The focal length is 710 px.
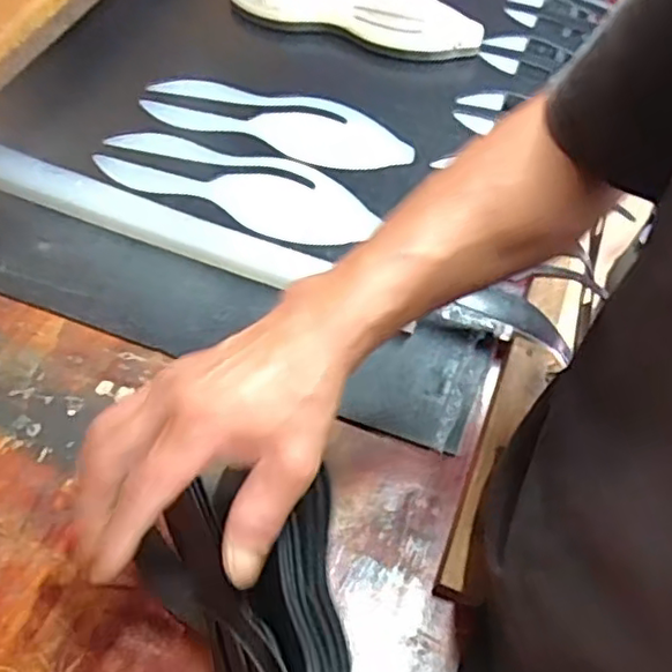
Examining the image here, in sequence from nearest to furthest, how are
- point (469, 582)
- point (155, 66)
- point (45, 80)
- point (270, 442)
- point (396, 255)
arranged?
point (270, 442), point (396, 255), point (469, 582), point (45, 80), point (155, 66)

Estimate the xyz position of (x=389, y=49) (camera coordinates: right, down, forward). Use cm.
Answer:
(6.0, -32.0, 79.0)

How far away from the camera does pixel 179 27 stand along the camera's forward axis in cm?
78.7

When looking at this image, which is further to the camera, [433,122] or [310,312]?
[433,122]

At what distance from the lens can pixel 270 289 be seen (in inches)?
25.08

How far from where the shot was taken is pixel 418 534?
1.708 feet

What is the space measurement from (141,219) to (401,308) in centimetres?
35.8

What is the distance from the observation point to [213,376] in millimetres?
345

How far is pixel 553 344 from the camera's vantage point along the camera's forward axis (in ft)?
1.978

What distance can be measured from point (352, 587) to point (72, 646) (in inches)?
7.42

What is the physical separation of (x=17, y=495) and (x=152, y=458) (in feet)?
0.790

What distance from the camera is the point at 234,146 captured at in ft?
2.290

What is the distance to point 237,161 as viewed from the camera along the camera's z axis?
685mm

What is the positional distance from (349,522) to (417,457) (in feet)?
0.250

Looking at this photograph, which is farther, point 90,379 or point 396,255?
point 90,379

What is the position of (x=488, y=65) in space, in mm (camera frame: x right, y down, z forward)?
(173, -306, 800)

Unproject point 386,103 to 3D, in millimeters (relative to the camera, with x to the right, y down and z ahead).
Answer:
(54, -249, 757)

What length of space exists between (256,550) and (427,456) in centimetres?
23.5

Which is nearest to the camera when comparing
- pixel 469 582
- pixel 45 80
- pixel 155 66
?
pixel 469 582

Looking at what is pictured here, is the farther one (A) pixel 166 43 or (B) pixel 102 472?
(A) pixel 166 43

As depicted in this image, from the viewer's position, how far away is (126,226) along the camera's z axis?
2.143ft

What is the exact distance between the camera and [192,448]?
32.9 cm

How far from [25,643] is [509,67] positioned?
2.412ft
